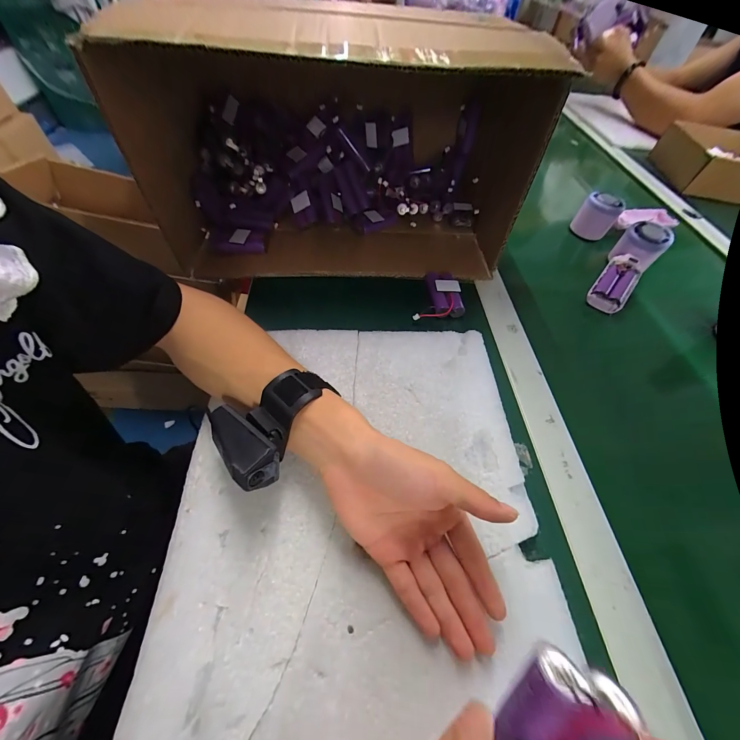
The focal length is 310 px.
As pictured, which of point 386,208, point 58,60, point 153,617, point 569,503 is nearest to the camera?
point 153,617

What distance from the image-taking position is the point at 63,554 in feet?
0.679

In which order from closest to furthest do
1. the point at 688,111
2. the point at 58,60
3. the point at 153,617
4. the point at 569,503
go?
the point at 153,617
the point at 569,503
the point at 688,111
the point at 58,60

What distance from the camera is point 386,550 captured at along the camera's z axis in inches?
8.46

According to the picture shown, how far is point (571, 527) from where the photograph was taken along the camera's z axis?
0.865 ft

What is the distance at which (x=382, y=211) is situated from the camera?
46.9 centimetres

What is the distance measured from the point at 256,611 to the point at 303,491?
79 millimetres

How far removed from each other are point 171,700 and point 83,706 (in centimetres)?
9.0

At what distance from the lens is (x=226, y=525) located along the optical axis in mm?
235

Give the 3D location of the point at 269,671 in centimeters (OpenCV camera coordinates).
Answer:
(-6.1, 18.3, 19.0)

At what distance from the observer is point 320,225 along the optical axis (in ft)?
1.515

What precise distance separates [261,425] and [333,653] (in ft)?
0.505

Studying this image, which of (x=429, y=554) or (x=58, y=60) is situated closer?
(x=429, y=554)

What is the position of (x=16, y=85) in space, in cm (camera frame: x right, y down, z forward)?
(-187.1, -150.5, 165.7)

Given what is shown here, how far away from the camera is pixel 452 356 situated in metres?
0.339

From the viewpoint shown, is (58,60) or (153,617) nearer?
(153,617)

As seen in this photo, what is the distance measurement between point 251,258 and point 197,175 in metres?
0.123

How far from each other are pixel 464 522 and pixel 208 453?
212 mm

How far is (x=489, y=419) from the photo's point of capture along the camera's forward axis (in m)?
0.297

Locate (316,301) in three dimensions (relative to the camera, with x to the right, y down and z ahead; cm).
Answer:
(-7.6, -9.6, 43.9)

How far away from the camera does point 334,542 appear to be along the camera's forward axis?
9.25 inches

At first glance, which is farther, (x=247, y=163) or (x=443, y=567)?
(x=247, y=163)

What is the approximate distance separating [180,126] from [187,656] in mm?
539
